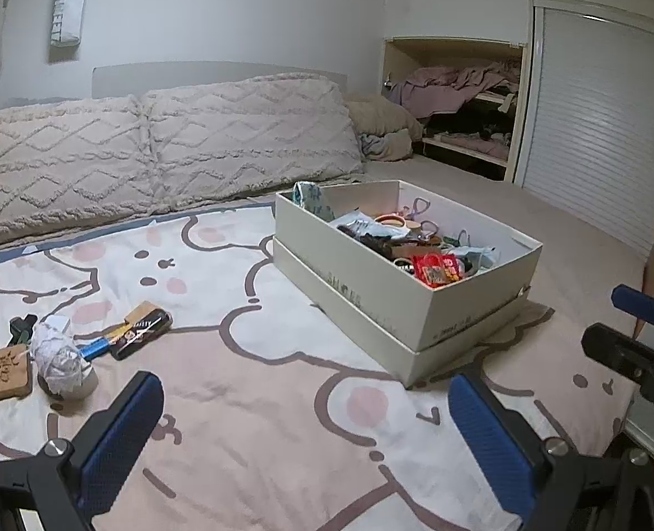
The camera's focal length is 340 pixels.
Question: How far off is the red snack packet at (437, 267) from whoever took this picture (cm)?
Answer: approx. 39.0 cm

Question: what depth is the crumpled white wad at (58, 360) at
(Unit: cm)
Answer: approx. 22.6 cm

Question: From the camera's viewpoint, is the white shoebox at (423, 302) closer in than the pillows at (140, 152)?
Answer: yes

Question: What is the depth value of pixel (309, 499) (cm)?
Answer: approx. 20.8 cm

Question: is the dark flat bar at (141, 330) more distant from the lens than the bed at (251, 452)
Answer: yes

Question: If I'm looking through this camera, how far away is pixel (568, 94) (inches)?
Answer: approx. 36.1 in

